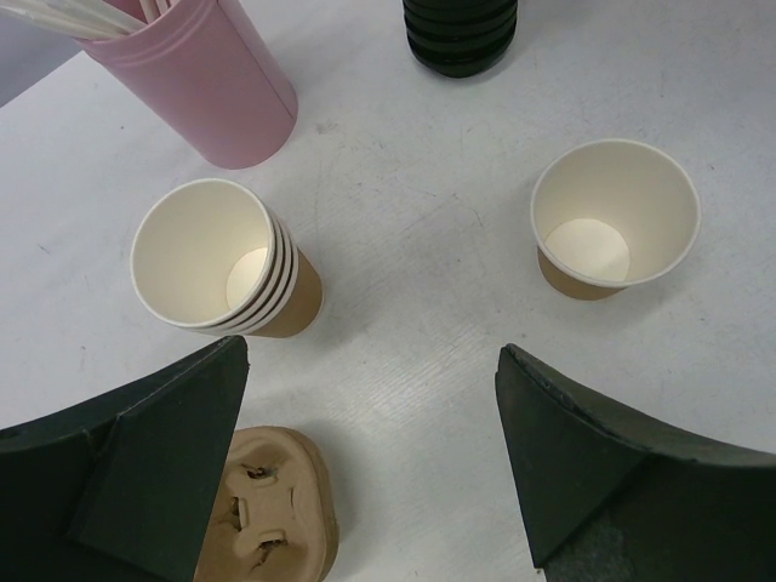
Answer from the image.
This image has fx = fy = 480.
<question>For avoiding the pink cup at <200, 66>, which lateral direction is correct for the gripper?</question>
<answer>Right.</answer>
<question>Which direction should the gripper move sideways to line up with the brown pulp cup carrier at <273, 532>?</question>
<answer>Left.</answer>
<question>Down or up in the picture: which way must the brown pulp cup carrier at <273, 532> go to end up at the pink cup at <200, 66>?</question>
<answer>Up.</answer>
